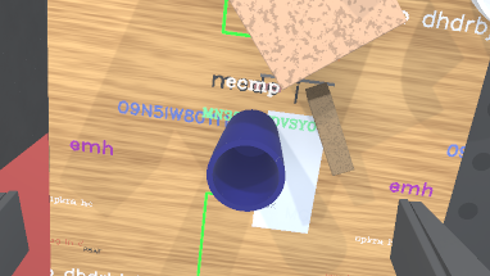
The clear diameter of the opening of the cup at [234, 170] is 4.7 centimeters.
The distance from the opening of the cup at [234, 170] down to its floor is 7.7 centimeters.
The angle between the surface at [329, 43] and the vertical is 90 degrees.
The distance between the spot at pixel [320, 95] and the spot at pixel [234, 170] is 9.0 centimeters.
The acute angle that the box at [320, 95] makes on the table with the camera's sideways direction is 70 degrees.
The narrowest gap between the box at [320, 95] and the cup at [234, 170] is 3.0 centimeters.
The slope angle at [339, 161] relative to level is 0 degrees.
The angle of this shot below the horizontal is 68 degrees.
